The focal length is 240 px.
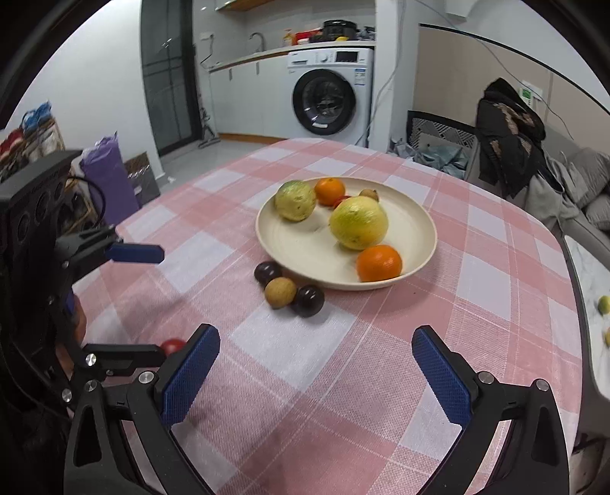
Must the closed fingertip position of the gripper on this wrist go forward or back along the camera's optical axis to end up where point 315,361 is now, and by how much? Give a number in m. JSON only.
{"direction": "forward", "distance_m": 0.030}

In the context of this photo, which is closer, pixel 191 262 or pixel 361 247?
pixel 361 247

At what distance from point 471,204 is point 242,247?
1.177 ft

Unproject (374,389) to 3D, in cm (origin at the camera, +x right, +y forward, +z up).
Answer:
(4.1, 14.1, -8.8)

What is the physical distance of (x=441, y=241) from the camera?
249mm

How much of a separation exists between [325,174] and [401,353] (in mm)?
316

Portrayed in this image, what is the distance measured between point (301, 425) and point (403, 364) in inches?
3.34

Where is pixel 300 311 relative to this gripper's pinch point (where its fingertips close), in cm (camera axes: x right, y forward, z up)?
(-1.2, 4.8, -0.1)

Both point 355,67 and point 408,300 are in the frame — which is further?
point 355,67

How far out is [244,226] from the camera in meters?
0.28

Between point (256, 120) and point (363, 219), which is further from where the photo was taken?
point (256, 120)

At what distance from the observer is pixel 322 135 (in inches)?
54.98

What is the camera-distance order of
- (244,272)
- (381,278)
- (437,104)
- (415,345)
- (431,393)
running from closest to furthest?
(415,345) → (431,393) → (381,278) → (244,272) → (437,104)

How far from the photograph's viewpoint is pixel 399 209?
0.908ft

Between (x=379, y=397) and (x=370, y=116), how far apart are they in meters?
1.48

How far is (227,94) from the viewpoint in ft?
5.79

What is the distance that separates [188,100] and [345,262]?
2.62 meters

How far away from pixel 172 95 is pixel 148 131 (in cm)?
95.9

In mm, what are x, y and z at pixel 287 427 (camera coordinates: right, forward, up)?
(-18, 124, -108)

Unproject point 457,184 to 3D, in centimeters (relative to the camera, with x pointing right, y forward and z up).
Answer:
(27.4, 37.1, 15.1)

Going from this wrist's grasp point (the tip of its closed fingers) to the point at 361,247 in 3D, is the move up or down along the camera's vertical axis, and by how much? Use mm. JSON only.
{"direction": "up", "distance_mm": 50}

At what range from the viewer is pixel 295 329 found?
0.18 metres

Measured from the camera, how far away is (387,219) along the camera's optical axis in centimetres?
21.0

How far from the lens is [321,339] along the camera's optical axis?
0.17m

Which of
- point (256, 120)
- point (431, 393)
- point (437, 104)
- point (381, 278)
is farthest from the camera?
point (256, 120)

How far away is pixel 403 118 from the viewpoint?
1311 mm

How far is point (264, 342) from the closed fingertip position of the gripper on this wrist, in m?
0.06
